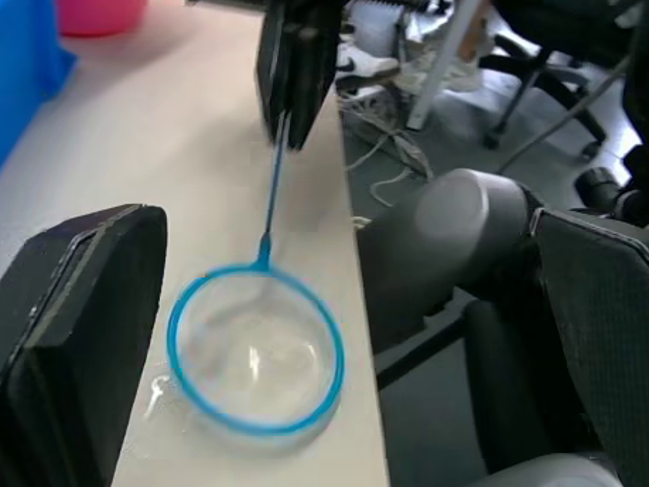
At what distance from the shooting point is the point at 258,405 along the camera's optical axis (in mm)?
215

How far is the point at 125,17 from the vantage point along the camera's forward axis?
13.78 inches

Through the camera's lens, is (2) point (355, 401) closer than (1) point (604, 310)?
No

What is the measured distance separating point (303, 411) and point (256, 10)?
0.20 metres

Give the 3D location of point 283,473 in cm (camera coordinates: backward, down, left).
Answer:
(-19.7, 8.2, 1.5)

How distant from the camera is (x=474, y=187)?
43.0 cm

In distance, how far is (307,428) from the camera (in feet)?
0.70

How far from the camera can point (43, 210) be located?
25.8 centimetres

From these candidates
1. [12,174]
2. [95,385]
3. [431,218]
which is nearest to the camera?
[95,385]

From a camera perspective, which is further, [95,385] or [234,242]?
[234,242]

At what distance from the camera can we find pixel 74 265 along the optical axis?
66 millimetres

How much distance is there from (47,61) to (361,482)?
246 millimetres

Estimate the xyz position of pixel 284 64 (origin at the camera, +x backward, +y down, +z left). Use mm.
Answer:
(-262, -84, 19)

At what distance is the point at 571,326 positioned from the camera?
0.278 ft

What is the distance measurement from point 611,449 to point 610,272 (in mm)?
24

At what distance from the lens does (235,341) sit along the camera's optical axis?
0.23 metres

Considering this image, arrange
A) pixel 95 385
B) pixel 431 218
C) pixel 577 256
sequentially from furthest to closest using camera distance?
pixel 431 218
pixel 577 256
pixel 95 385

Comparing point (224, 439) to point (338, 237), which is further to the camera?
point (338, 237)

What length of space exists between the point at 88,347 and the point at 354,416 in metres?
0.17

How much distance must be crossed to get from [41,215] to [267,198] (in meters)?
0.11

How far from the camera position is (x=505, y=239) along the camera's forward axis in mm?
438

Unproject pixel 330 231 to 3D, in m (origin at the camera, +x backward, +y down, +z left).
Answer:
(-0.292, -0.006, -0.003)

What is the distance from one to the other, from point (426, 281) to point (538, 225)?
14.47 inches
